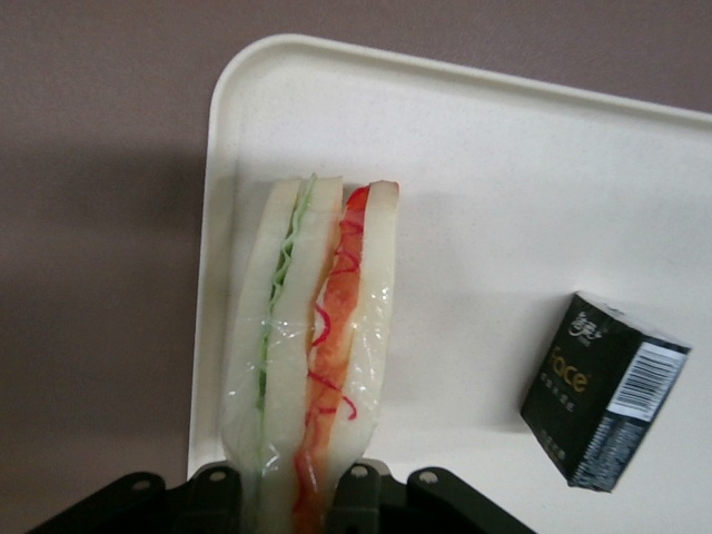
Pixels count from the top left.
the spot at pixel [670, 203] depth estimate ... 20.7 cm.
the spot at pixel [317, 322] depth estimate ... 11.9 cm.
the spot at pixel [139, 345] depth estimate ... 21.3 cm.
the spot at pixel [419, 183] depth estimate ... 19.8 cm.
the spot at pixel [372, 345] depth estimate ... 12.0 cm.
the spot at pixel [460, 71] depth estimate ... 18.5 cm.
